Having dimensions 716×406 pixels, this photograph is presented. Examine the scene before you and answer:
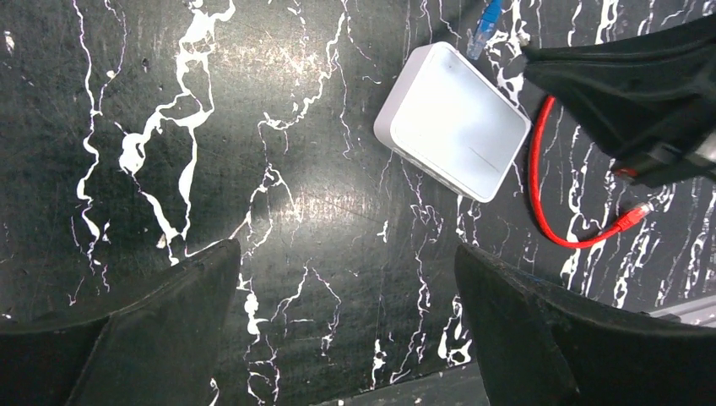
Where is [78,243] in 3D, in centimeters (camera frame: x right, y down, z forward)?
(-13.8, 1.9, 18.3)

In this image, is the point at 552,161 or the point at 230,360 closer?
the point at 230,360

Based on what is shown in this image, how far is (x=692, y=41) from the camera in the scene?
6.17 inches

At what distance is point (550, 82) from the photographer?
0.23 meters

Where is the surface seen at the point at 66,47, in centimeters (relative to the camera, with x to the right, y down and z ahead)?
(-12.9, -7.2, 16.3)

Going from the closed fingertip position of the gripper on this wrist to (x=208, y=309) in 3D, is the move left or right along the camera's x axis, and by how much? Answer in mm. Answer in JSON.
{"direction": "left", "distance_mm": 44}

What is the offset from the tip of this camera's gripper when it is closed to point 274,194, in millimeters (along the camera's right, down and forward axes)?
(-44, -25, 70)

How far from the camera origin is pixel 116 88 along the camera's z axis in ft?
0.57

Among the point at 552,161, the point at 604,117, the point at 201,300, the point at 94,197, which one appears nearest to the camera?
the point at 201,300

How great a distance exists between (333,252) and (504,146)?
5.62 inches

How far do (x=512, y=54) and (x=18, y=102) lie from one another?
0.977 ft

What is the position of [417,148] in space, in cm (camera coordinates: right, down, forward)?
(4.1, -3.6, 22.8)

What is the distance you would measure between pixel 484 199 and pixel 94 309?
24.0 centimetres

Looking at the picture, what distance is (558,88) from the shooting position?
23.0 cm

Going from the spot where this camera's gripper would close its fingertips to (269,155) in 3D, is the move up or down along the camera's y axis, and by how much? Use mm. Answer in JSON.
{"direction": "up", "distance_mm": 48}

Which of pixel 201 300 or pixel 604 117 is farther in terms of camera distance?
pixel 604 117

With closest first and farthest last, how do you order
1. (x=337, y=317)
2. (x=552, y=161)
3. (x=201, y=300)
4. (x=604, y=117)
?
(x=201, y=300) < (x=604, y=117) < (x=337, y=317) < (x=552, y=161)

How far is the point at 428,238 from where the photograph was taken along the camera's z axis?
0.28 m

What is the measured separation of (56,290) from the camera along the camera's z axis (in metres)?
0.18

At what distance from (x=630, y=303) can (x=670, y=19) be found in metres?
0.31

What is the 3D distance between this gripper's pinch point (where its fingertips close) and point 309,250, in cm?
9.3

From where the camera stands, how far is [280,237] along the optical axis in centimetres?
22.8

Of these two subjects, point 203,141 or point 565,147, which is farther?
point 565,147

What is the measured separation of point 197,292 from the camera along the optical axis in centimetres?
10.9

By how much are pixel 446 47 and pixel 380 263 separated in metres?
0.15

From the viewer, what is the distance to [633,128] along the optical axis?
19.5 cm

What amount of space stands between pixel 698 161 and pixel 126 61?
25.8 centimetres
